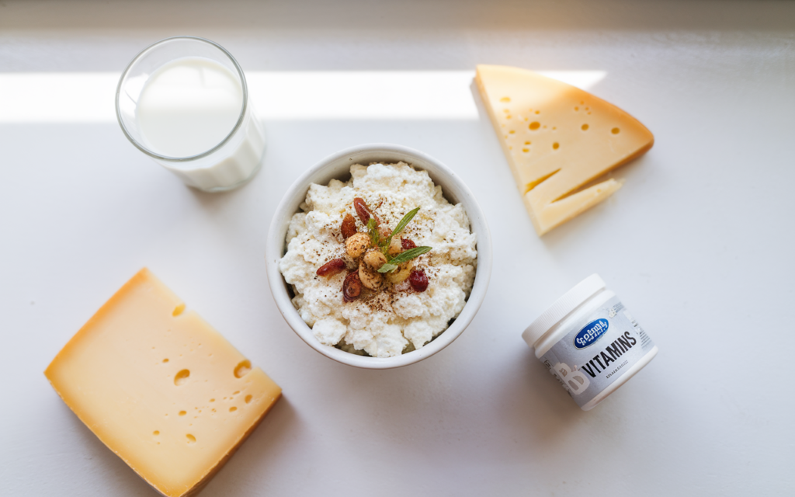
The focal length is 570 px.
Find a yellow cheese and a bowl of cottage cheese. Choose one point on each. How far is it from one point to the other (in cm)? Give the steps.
Yellow cheese: at (558, 141), depth ≈ 37.9 cm
Bowl of cottage cheese: at (378, 257), depth ≈ 27.5 cm
Difference in the image plane ≈ 13.8 cm
Depth difference = 37.9 − 27.5 = 10.4 cm
Distance = √(difference in the image plane² + depth difference²) = √(13.8² + 10.4²) = 17.3 cm
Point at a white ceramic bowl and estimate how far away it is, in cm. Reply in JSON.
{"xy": [343, 173], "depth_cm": 32.3}
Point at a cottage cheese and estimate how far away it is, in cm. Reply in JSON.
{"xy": [394, 304], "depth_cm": 28.6}
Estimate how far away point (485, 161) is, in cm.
38.2
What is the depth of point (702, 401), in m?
0.37
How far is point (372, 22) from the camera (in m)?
0.39
